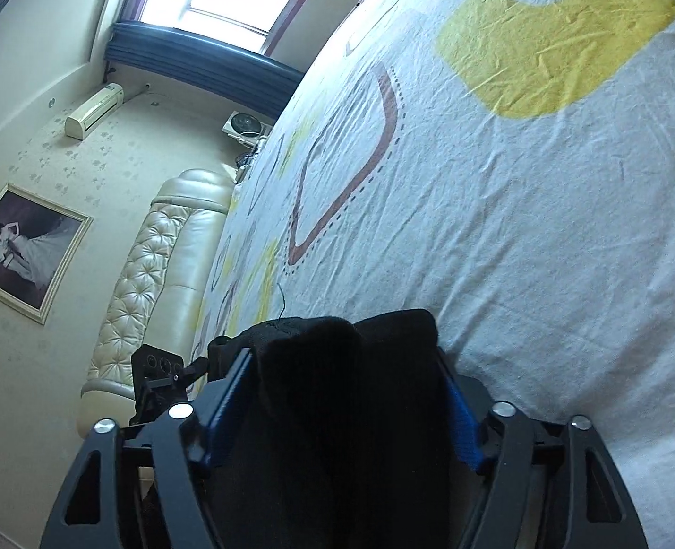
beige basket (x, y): Not in view.
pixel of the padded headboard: (151, 269)
